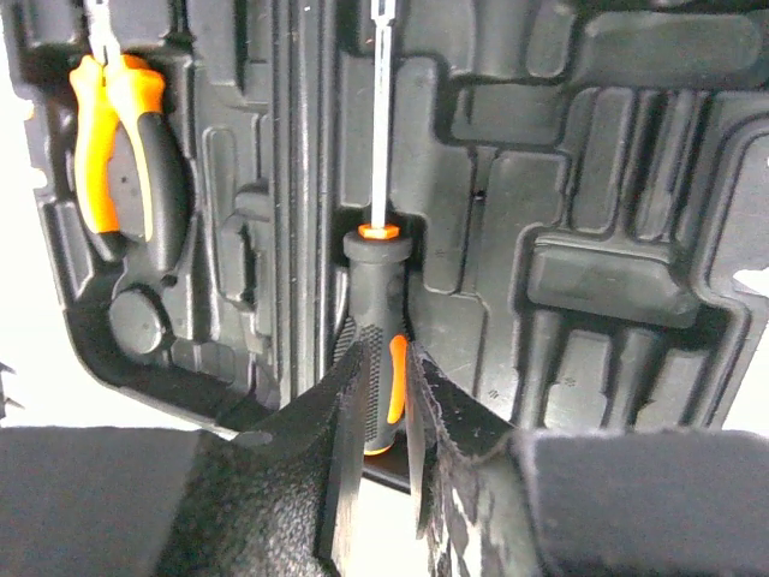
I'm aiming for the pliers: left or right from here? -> Left!
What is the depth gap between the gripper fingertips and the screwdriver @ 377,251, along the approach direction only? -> About 3.2 cm, forward only.
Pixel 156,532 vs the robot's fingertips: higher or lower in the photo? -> In the photo, pixel 156,532 appears lower than the robot's fingertips.
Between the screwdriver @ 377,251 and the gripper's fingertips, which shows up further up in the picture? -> In the picture, the screwdriver @ 377,251 appears further up.
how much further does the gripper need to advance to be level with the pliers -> About 11.1 cm.
